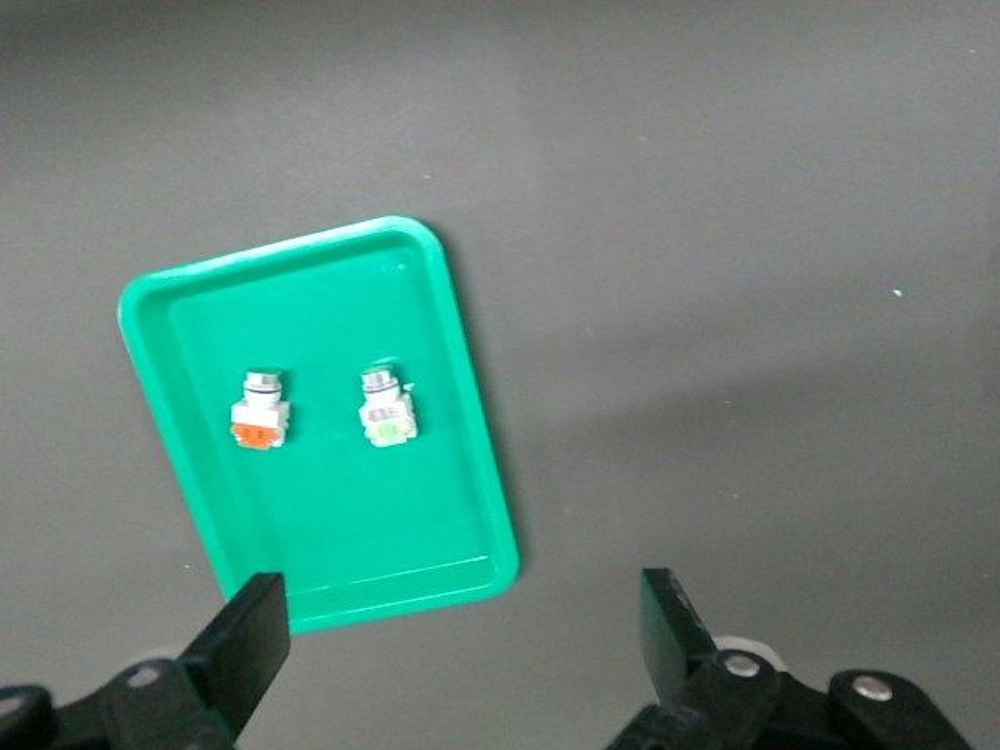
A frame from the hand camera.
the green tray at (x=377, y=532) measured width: 26 cm
